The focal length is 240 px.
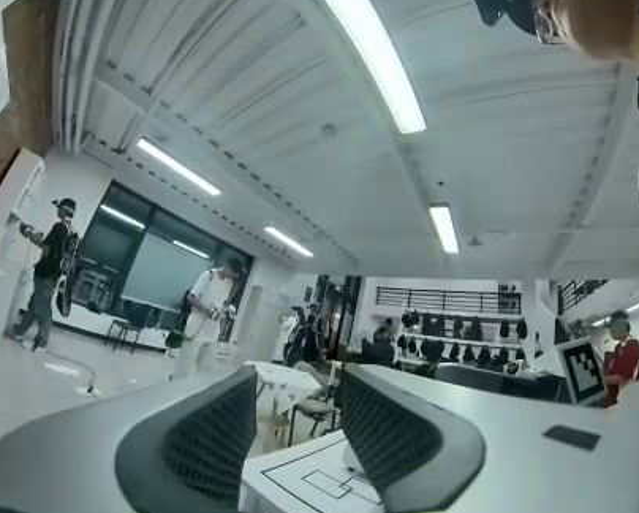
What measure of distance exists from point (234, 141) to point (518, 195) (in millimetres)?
3322

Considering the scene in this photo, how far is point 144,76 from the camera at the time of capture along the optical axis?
1669 millimetres

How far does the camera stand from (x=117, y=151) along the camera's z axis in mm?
2811

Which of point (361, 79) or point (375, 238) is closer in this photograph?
point (361, 79)

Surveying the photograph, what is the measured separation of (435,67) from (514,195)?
179.4 cm

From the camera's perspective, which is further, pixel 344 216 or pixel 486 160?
pixel 344 216

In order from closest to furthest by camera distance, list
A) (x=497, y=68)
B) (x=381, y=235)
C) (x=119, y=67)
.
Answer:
(x=497, y=68)
(x=119, y=67)
(x=381, y=235)

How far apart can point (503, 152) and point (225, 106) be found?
2.732 m

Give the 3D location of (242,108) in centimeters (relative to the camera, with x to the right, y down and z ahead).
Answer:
(-74.0, -146.1, 204.3)

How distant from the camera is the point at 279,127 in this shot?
223.0 centimetres

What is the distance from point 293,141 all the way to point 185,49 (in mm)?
1369

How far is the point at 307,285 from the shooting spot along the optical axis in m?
5.043

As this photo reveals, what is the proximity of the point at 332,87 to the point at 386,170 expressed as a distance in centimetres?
110.7

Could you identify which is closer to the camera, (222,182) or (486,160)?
(486,160)

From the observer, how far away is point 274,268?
4882 millimetres

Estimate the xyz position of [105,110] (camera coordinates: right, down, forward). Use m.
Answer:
(-2.685, -1.854, 2.047)

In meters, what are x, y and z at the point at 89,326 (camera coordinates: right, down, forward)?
(-3.621, 1.167, 2.773)

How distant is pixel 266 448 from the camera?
170.0cm

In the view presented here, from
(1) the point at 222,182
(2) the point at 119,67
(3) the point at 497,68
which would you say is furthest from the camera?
(1) the point at 222,182

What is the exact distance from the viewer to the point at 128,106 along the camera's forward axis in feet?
5.991

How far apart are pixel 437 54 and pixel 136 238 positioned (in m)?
4.796

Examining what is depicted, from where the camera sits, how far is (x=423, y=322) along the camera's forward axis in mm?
3757

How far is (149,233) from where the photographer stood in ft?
12.235
